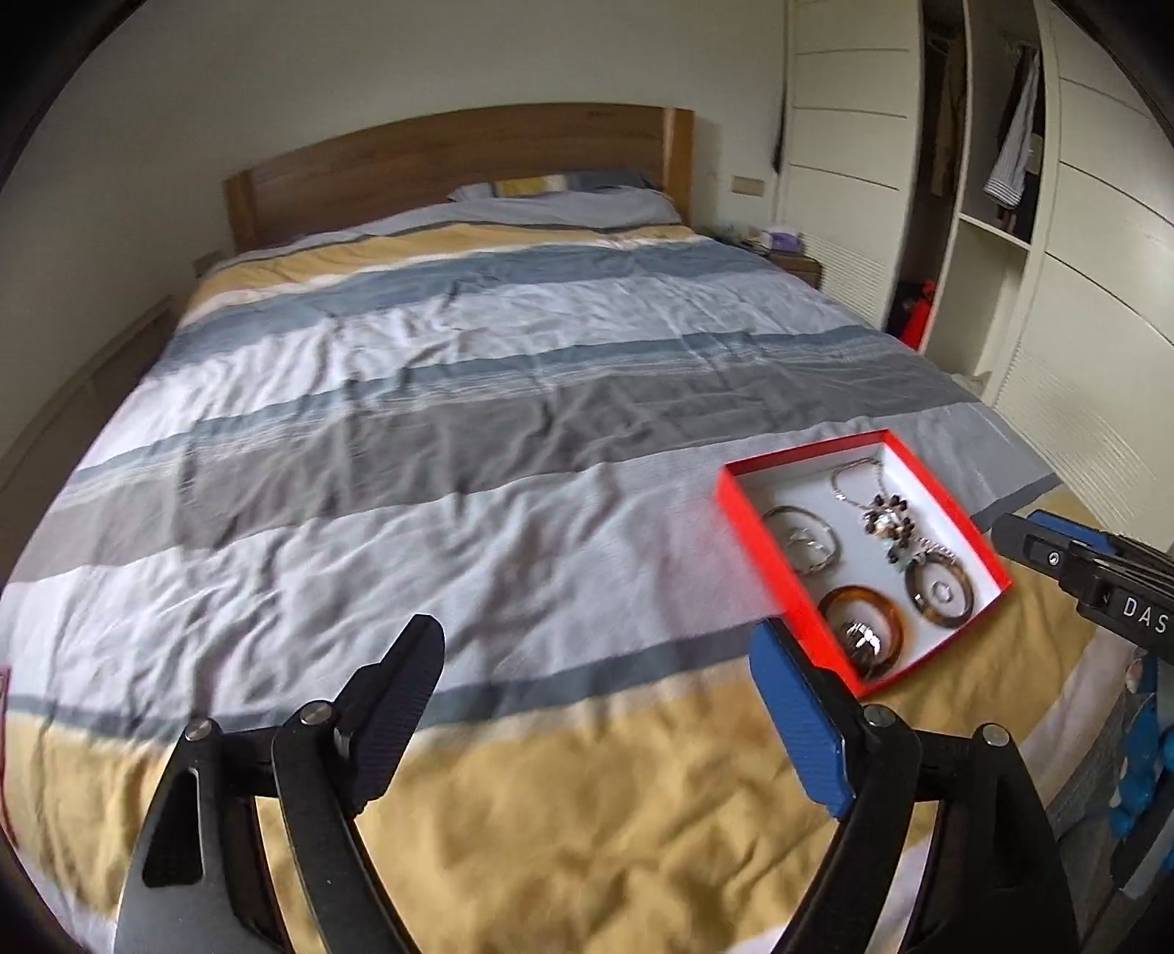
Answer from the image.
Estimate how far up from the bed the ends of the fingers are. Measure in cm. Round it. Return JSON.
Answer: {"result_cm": 14}
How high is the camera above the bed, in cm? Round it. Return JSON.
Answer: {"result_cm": 26}
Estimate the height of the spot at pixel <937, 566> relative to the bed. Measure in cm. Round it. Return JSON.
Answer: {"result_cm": 0}
